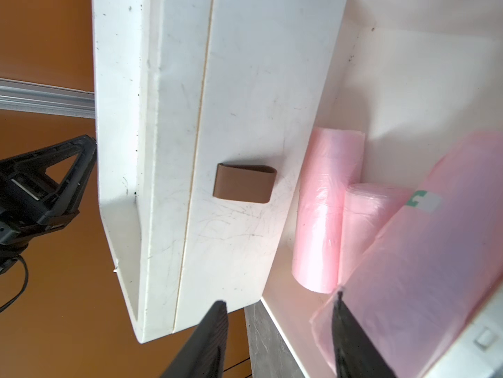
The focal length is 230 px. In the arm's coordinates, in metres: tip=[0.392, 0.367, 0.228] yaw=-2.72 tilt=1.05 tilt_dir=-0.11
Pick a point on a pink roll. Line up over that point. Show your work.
Pink roll: pixel (334, 155)
Spot straight below the gripper: (341, 291)
Offset right in the picture ~ -0.050 m
Offset up in the picture ~ 0.067 m
Picture right, in the arm's axes = (cos(yaw), sin(yaw)) = (cos(-2.72), sin(-2.72)) = (-0.912, -0.409)
Picture up, in the arm's axes = (-sin(yaw), cos(yaw)) = (0.409, -0.912)
Move = offset right * picture right + offset up * picture up = -0.050 * (-0.912, -0.409) + 0.067 * (0.409, -0.912) = (0.073, -0.041) m
Target = tip + move = (0.392, 0.367) + (0.073, -0.041) = (0.465, 0.326) m
Distance to move = sqrt(0.073**2 + (-0.041)**2) = 0.084 m
Lined up before moving (within 0.02 m)? 0.084 >= 0.02, so no
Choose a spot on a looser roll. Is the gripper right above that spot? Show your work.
Looser roll: pixel (373, 202)
Spot straight below the gripper: (341, 291)
Offset right in the picture ~ -0.014 m (measured in the arm's xy plane; from this camera angle, the point appears right of the landing spot)
Offset up in the picture ~ 0.037 m
Picture right, in the arm's axes = (cos(yaw), sin(yaw)) = (cos(-2.72), sin(-2.72)) = (-0.912, -0.409)
Picture up, in the arm's axes = (-sin(yaw), cos(yaw)) = (0.409, -0.912)
Move = offset right * picture right + offset up * picture up = -0.014 * (-0.912, -0.409) + 0.037 * (0.409, -0.912) = (0.028, -0.028) m
Target = tip + move = (0.392, 0.367) + (0.028, -0.028) = (0.420, 0.339) m
Distance to move = sqrt(0.028**2 + (-0.028)**2) = 0.040 m
Lined up (within 0.02 m)? 0.040 >= 0.02, so no
